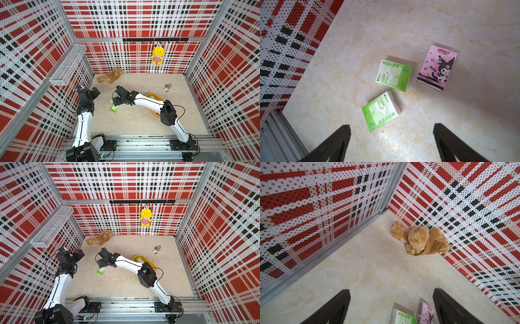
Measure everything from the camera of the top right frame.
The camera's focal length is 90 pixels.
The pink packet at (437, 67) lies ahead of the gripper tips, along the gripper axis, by 103 millimetres.
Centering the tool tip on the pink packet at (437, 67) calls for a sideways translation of 89 millimetres right.
